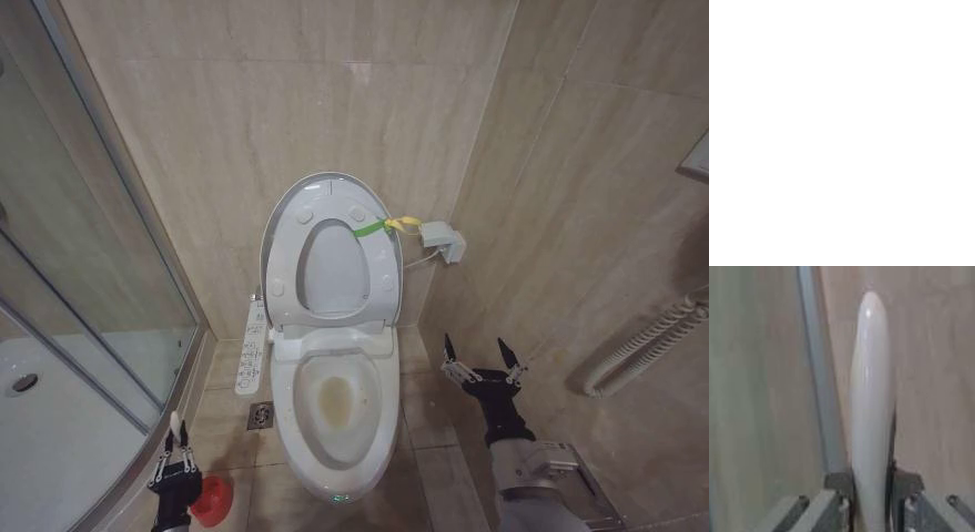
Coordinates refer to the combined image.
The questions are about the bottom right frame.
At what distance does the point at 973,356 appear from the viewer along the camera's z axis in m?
0.723

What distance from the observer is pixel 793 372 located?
76.1 centimetres

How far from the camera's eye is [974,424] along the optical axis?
2.378 ft

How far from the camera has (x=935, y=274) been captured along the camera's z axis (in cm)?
73.0

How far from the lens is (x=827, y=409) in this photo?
2.519ft

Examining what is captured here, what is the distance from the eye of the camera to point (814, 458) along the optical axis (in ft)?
2.515

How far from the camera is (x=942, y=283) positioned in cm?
73.1

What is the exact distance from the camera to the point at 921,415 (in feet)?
2.500

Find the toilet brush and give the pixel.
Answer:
(872,404)
